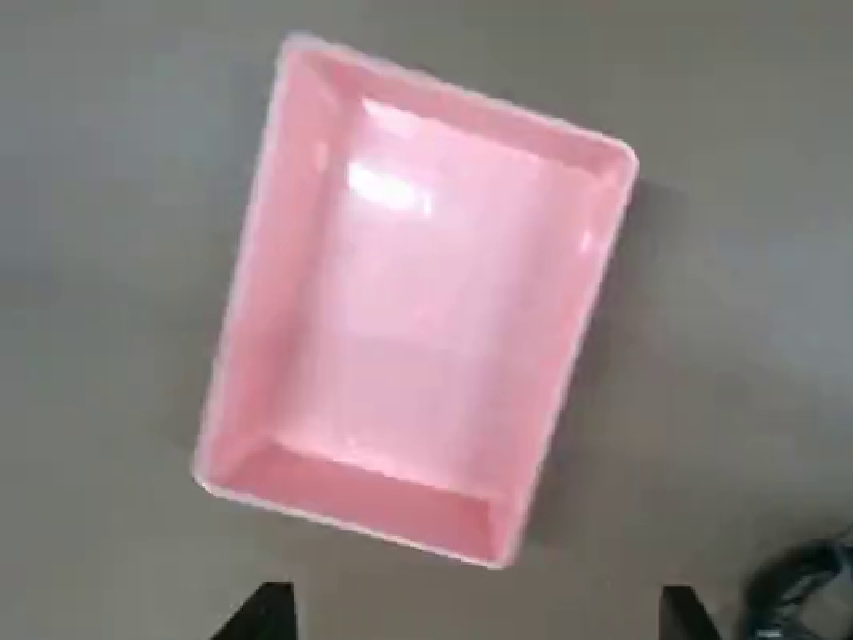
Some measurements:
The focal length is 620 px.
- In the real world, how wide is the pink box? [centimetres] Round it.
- About 26 cm.
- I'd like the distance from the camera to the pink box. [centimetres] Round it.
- About 49 cm.
